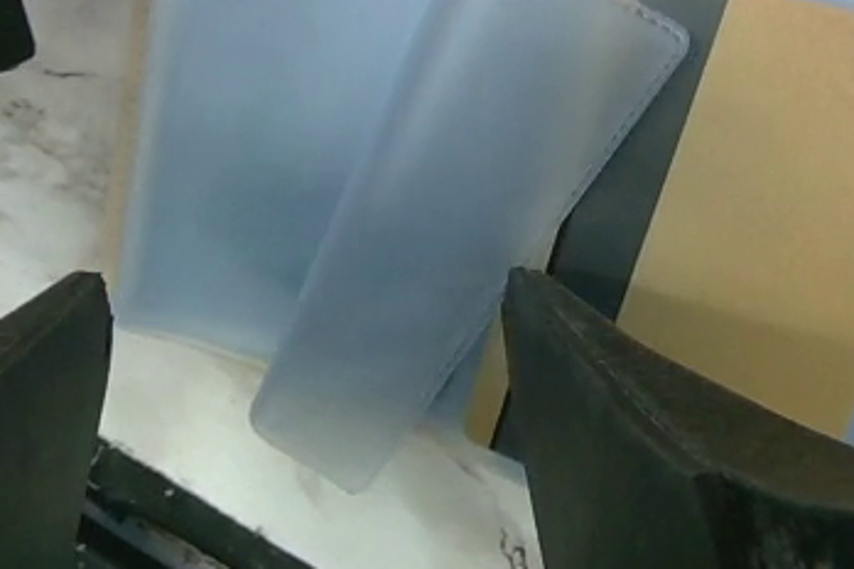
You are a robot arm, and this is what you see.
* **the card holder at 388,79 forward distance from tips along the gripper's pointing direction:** 3.6 centimeters
